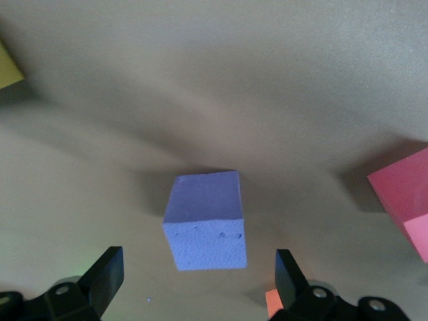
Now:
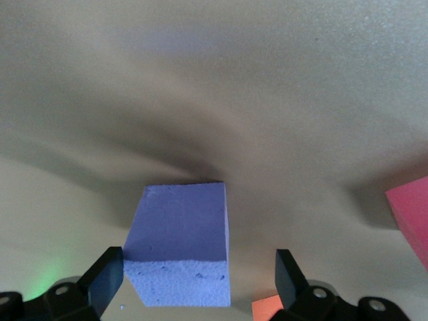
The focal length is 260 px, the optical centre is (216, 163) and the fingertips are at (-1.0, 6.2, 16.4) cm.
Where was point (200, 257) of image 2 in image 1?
[222, 216]
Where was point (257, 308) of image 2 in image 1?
[270, 298]
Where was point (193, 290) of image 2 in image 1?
[217, 251]
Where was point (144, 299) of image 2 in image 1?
[178, 262]
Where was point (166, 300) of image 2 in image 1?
[196, 263]
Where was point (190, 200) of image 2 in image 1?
[212, 183]
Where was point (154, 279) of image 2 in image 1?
[187, 240]
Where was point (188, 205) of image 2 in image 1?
[210, 186]
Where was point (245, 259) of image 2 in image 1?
[256, 248]
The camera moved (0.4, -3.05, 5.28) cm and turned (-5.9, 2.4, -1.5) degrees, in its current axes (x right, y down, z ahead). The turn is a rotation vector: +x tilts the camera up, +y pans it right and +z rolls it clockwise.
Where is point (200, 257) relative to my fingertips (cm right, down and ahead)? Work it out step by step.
In image 1: (222, 216)
Lens distortion: small
Without the rotation = (222, 216) rotated by (5.9, -2.4, 1.5) degrees = (210, 189)
Shift in y = 189 − 257 = -68 px
Pixels from centre = 189 − 163 = 26 px
Depth = (focal length × move down − pixels from centre × move ahead) ÷ shift = (260 × (-3.05) − 26 × 5.28) ÷ (-68) = (-793 − 137.28) ÷ (-68) = -930.28 ÷ (-68) = 13.7 cm
Right of the camera = (x − centre x) × depth ÷ focal length = (200 − 216) × 13.7 ÷ 260 = -0.8 cm
Down from the camera = (y − centre y) × depth ÷ focal length = (257 − 163) × 13.7 ÷ 260 = 5.0 cm
From the fingertips = (right, down, depth) − fingertips = (-0.8, 5.0, 13.7) − (-1.0, 6.2, 16.4) = (0.2, -1.2, -2.7) cm
Between the fingers? maybe
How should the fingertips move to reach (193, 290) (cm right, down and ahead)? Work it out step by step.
In image 1: (217, 251)
Lens distortion: small
Without the rotation = (217, 251) rotated by (5.9, -2.4, 1.5) degrees = (204, 222)
Shift in y = 222 − 290 = -68 px
Pixels from centre = 222 − 163 = 59 px
Depth = (focal length × move down − pixels from centre × move ahead) ÷ shift = (260 × (-3.05) − 59 × 5.28) ÷ (-68) = (-793 − 311.52) ÷ (-68) = -1104.52 ÷ (-68) = 16.2 cm
Right of the camera = (x − centre x) × depth ÷ focal length = (193 − 216) × 16.2 ÷ 260 = -1.4 cm
Down from the camera = (y − centre y) × depth ÷ focal length = (290 − 163) × 16.2 ÷ 260 = 7.9 cm
From the fingertips = (right, down, depth) − fingertips = (-1.4, 7.9, 16.2) − (-1.0, 6.2, 16.4) = (-0.4, 1.7, -0.2) cm
Between the fingers? maybe
